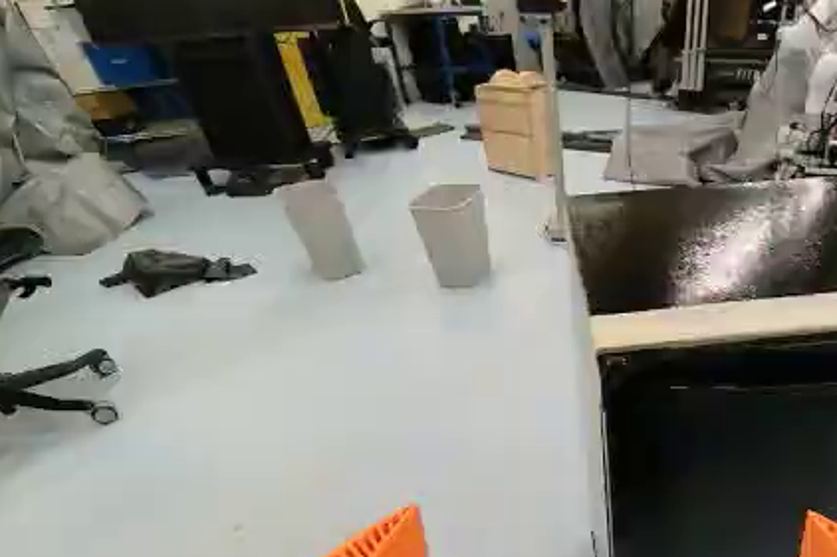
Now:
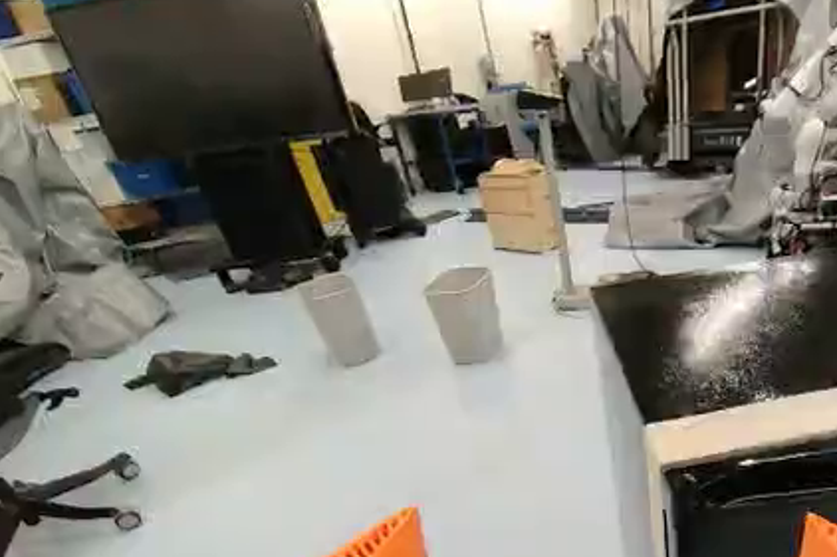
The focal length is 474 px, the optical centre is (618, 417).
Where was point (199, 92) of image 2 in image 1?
out of view
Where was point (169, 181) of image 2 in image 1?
[147, 69]
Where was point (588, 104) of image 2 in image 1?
[600, 18]
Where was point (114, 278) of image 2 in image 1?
[88, 170]
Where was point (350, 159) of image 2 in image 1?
[339, 57]
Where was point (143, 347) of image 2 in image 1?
[119, 245]
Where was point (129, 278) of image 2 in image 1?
[105, 171]
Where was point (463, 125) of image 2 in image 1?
[464, 30]
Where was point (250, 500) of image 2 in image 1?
[227, 404]
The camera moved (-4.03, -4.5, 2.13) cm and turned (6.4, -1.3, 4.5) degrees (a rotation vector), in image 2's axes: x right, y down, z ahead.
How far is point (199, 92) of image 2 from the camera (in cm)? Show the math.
Same point in image 1: out of view, so can't triangulate
Depth ≈ 269.4 cm
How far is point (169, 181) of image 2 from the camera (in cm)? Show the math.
Same point in image 1: (147, 69)
Lens distortion: too large to triangulate
Depth ≈ 385.1 cm
